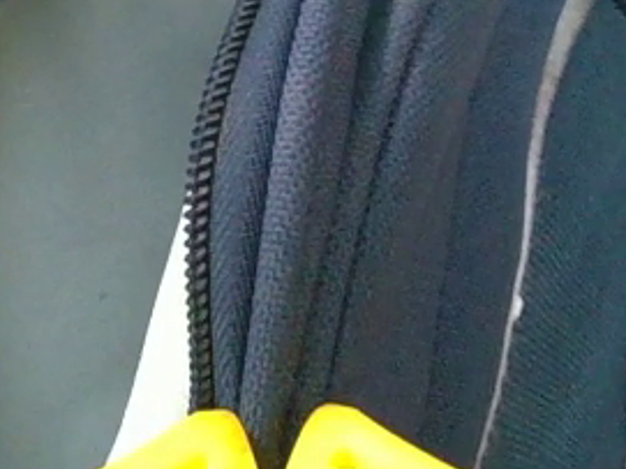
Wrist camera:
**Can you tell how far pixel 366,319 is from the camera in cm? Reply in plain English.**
The camera is 11.1 centimetres from pixel 366,319.

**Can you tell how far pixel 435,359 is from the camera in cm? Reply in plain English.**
The camera is 13.5 centimetres from pixel 435,359.

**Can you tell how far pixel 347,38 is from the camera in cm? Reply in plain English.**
The camera is 10.7 centimetres from pixel 347,38.

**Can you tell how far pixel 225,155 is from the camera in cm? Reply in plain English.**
The camera is 10.3 centimetres from pixel 225,155.

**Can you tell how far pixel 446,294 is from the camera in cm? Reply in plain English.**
The camera is 13.7 centimetres from pixel 446,294.

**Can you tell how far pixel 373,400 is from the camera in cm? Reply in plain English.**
The camera is 11.7 centimetres from pixel 373,400.

